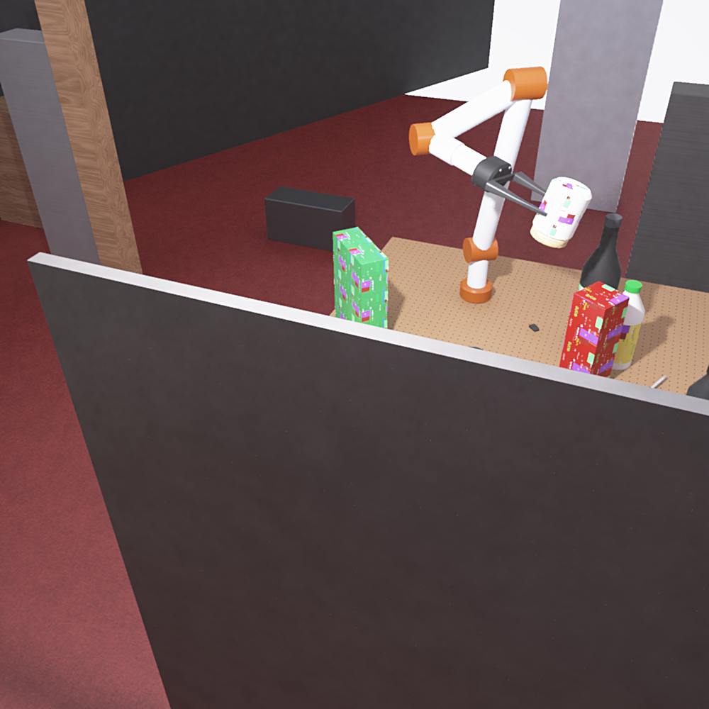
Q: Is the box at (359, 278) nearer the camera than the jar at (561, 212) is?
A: No
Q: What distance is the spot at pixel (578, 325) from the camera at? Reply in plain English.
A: From the lens, the spot at pixel (578, 325) is about 1.35 m away.
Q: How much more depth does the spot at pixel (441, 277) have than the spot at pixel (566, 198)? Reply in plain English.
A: From the viewpoint, the spot at pixel (441, 277) is farther than the spot at pixel (566, 198) by approximately 0.58 m.
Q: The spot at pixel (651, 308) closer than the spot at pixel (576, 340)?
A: No
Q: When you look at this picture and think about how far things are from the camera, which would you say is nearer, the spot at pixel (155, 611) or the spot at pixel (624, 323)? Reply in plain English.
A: Comparing the spot at pixel (155, 611) and the spot at pixel (624, 323), the smaller distance from the camera belongs to the spot at pixel (155, 611).
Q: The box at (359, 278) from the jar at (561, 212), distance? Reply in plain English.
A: In the real scene, the box at (359, 278) and the jar at (561, 212) are separated by 0.41 m, point to point.
